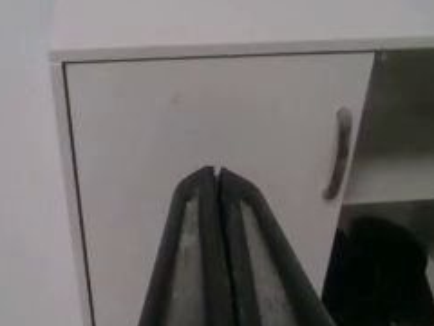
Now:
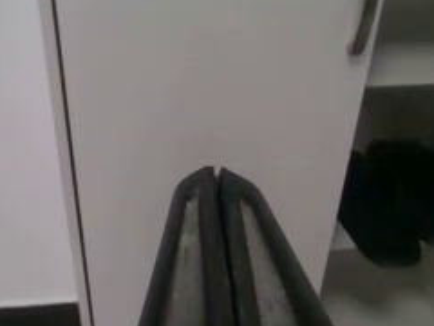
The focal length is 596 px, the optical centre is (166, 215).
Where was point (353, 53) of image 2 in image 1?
[328, 197]
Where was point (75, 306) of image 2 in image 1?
out of view
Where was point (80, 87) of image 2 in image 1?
[95, 229]
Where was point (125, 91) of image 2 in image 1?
[134, 230]
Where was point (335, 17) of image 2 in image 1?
[311, 170]
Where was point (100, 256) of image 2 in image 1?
out of view
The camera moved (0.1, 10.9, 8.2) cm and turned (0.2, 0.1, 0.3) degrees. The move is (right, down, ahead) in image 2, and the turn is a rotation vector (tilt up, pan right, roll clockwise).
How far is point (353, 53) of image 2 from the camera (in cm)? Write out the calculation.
In image 1: (328, 197)
Lens distortion: small
Without the rotation = (328, 197) rotated by (-0.2, -0.1, -0.3) degrees = (327, 198)
Parallax in y = 198 - 53 = 145 px
Pixels from centre = 198 - 215 = -17 px
Depth = (focal length * move down - pixels from centre * move ahead) / parallax = (596 * 10.9 - (-17) * 8.2) / 145 = (6496.4 - (-139.4)) / 145 = 6635.8 / 145 = 45.8 cm
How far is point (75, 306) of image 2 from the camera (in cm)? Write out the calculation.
In image 1: out of view, so can't triangulate
Depth ~ 96.6 cm
